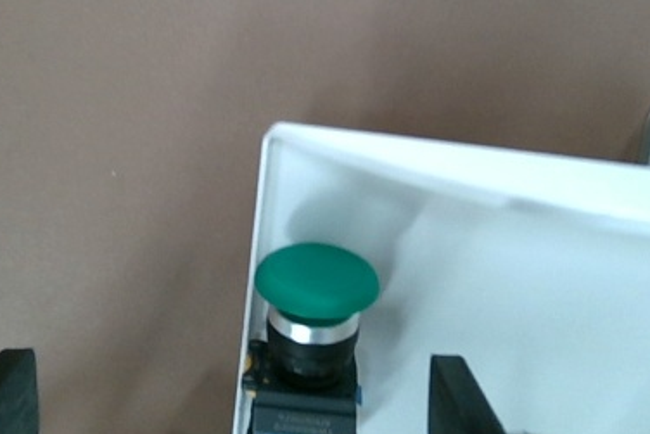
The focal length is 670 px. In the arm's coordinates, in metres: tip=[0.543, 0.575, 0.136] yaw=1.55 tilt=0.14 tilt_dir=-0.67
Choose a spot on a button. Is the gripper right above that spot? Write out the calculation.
Button: pixel (308, 374)
Where the gripper would land: (257, 293)
Error right in the image ~ 0.016 m
Error up in the image ~ -0.028 m
Image right, in the arm's axes = (cos(yaw), sin(yaw)) = (cos(1.55), sin(1.55)) = (0.021, 1.000)
Image up, in the arm's axes = (-sin(yaw), cos(yaw)) = (-1.000, 0.021)
Move = error right * image right + error up * image up = 0.016 * (0.021, 1.000) + (-0.028) * (-1.000, 0.021) = (0.028, 0.015) m
New position = tip + move = (0.543, 0.575) + (0.028, 0.015) = (0.571, 0.590) m
Length of the move = sqrt(0.028**2 + 0.015**2) = 0.032 m
Lined up (within 0.02 m)? 0.032 >= 0.02, so no
